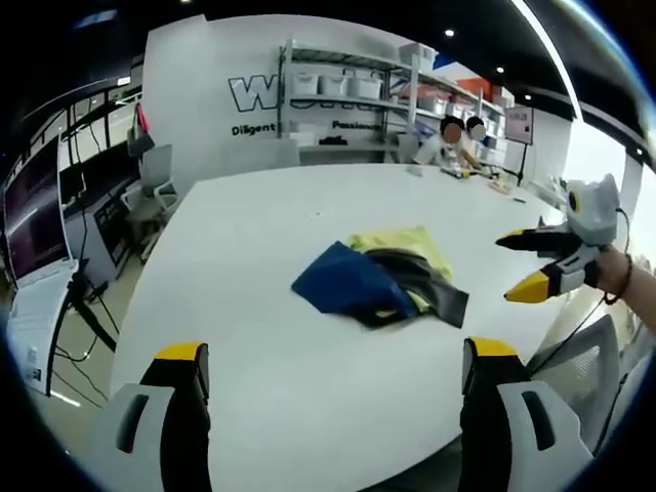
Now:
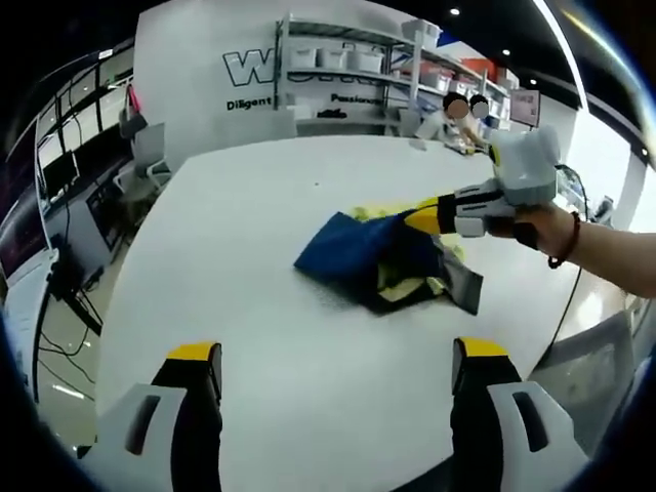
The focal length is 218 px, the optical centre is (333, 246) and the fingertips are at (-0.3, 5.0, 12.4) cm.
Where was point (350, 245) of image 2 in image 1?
[344, 270]
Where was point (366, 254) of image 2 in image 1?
[359, 278]
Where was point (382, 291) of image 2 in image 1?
[373, 309]
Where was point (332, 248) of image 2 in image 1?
[328, 272]
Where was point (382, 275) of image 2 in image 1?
[373, 295]
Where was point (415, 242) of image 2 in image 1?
[404, 266]
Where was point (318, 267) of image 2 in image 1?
[314, 289]
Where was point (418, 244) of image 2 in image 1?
[407, 268]
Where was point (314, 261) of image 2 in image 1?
[310, 284]
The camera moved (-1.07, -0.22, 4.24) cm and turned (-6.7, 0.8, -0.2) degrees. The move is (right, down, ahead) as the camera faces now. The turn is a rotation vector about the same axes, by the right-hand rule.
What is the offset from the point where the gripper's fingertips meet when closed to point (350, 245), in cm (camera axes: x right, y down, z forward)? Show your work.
In image 1: (344, 270)
Lens distortion: too large to triangulate
Depth ~ 28.9 cm
Right of the camera = (x - centre x) * depth / focal length = (350 - 333) * 28.9 / 218 = 2.3 cm
Down from the camera = (y - centre y) * depth / focal length = (245 - 246) * 28.9 / 218 = -0.1 cm
From the fingertips = (right, down, depth) - fingertips = (2.3, -0.1, 28.9) - (-0.3, 5.0, 12.4) = (2.6, -5.1, 16.5) cm
If I closed now, would that point be between the fingertips? no
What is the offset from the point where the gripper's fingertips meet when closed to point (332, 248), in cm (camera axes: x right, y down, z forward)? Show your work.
In image 1: (328, 272)
Lens distortion: small
Corrected for the turn = (328, 272) rotated by (6.7, -0.8, 0.2) degrees = (325, 246)
Parallax in x = 325 - 332 = -7 px, too small to triangulate
Depth ~ 30.1 cm
Right of the camera = (x - centre x) * depth / focal length = (332 - 333) * 30.1 / 218 = -0.1 cm
Down from the camera = (y - centre y) * depth / focal length = (248 - 246) * 30.1 / 218 = 0.3 cm
From the fingertips = (right, down, depth) - fingertips = (-0.1, 0.3, 30.1) - (-0.3, 5.0, 12.4) = (0.2, -4.7, 17.7) cm
If I closed now, would that point be between the fingertips? no
